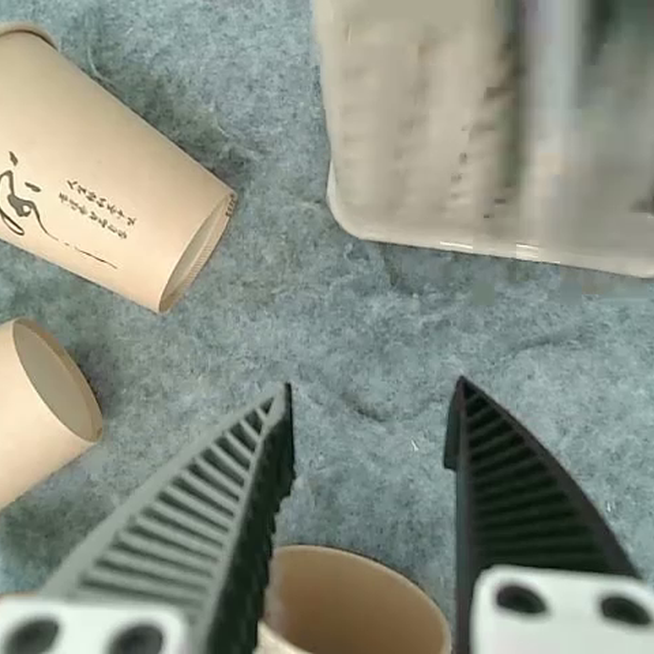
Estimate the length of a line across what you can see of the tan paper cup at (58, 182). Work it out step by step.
Real size ≈ 5.7 cm
Endpoints: (9, 241), (123, 106)
Size in pixels = √((123 - 9)² + (241 - 106)²) = 177 px
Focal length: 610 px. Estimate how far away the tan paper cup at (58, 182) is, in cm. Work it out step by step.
Distance = focal length · real size / size in pixels = 610 · 5.7 / 177 = 19.6 cm
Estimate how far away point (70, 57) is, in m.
0.252
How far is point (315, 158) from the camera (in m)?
0.248
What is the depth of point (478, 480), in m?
0.103
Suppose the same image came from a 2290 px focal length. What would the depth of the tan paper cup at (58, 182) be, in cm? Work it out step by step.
Distance = focal length · real size / size in pixels = 2290 · 5.7 / 177 = 73.7 cm
